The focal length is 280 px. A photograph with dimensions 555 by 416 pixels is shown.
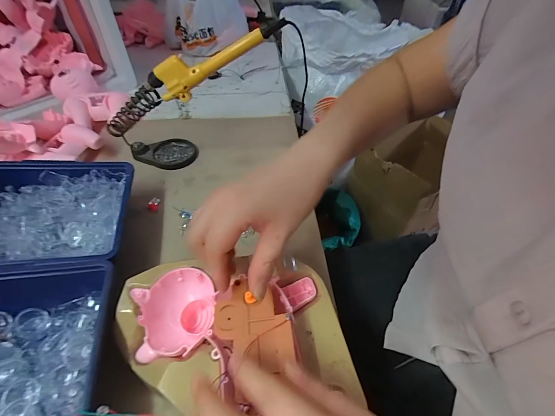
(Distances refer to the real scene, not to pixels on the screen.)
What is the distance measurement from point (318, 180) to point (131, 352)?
0.210 m

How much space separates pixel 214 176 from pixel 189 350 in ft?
0.849

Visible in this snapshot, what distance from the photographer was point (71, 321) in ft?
0.824

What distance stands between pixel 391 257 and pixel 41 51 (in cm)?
83.2

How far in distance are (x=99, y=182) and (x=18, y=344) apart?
0.579 feet

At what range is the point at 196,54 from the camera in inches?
28.07

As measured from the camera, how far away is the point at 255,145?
471 millimetres

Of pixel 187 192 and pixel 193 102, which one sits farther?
pixel 193 102

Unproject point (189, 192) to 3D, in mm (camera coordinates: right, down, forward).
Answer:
(-121, -21, 391)

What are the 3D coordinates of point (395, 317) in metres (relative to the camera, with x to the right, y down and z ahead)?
(0.133, 0.124, 0.321)

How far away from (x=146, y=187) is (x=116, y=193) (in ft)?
0.220

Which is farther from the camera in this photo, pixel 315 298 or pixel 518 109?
pixel 315 298

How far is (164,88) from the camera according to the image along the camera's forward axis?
37.4 cm

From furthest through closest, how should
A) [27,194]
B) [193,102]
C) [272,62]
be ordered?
[272,62]
[193,102]
[27,194]

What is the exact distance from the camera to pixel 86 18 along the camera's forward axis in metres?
0.546

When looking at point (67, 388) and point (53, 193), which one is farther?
point (53, 193)

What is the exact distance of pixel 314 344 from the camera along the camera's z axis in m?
0.236

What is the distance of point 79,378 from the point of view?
21.1cm

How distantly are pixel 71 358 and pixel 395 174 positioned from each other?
0.778 metres

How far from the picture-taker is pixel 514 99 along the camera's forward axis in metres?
0.193

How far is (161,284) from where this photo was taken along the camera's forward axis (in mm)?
255

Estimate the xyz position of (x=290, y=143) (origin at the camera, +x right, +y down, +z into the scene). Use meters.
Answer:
(0.022, -0.105, 0.463)

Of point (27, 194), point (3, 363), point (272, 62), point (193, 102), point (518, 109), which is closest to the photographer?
point (518, 109)
